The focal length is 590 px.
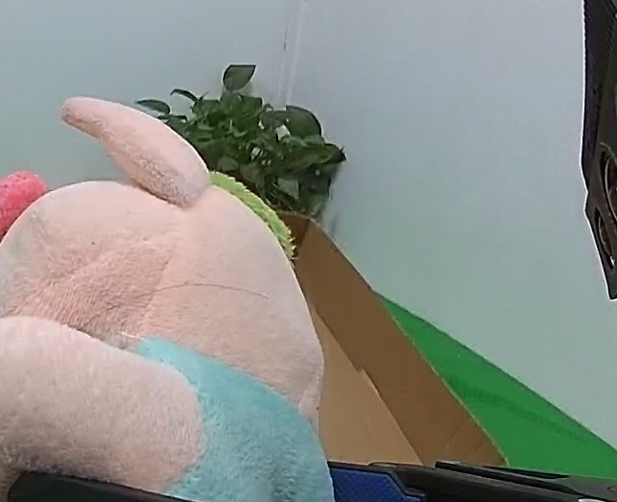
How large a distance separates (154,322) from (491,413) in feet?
2.217

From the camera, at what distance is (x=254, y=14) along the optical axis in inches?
55.73

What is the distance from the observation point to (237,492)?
102 millimetres

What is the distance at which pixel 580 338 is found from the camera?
31.08 inches

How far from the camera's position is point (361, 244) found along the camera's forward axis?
4.018ft

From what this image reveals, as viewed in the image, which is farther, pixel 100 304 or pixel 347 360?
pixel 347 360

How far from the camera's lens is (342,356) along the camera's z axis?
0.549 meters

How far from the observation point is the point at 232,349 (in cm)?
12.0

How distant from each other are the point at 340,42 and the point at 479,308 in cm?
69.0

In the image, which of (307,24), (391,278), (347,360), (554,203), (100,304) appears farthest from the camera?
(307,24)

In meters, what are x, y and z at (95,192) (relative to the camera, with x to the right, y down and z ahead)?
(-0.047, -0.014, 0.126)

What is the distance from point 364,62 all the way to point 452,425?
3.159ft

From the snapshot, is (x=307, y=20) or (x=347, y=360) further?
(x=307, y=20)

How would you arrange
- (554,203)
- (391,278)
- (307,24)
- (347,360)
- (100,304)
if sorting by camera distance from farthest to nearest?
1. (307,24)
2. (391,278)
3. (554,203)
4. (347,360)
5. (100,304)

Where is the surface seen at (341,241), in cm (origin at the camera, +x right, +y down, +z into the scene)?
(7.1, -2.2, 128.0)

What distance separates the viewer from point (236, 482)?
0.337 ft

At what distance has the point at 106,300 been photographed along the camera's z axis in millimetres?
113

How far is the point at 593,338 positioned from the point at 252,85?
1.023m

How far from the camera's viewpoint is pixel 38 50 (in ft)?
3.877

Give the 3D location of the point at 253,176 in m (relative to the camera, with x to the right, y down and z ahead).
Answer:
(-0.110, -0.157, 1.236)

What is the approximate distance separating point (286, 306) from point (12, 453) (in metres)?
0.069

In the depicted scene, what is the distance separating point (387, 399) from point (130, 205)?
1.356ft
